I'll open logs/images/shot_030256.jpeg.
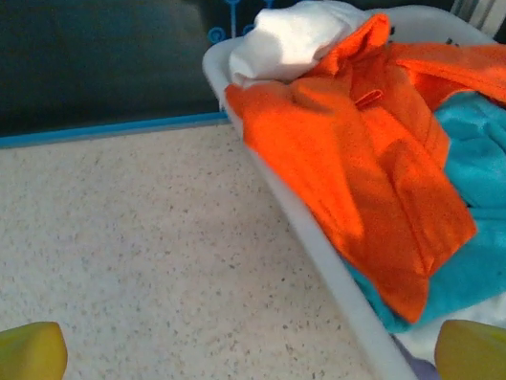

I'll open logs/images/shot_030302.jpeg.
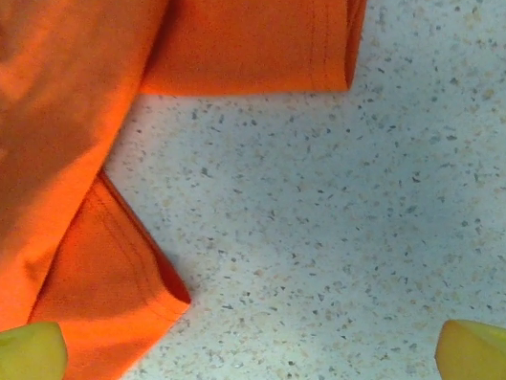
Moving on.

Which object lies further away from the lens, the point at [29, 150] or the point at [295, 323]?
The point at [29, 150]

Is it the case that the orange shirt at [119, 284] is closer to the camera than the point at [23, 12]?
Yes

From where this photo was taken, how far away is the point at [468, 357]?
0.082 meters

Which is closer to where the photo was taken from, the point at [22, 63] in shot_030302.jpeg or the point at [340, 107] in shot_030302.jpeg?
The point at [340, 107] in shot_030302.jpeg

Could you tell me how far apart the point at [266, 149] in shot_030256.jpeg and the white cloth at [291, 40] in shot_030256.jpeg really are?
0.147 meters

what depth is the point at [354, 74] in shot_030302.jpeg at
0.175 meters

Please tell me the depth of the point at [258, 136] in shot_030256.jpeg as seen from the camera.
0.216 meters

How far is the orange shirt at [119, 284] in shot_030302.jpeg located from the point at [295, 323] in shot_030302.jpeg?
0.093 meters

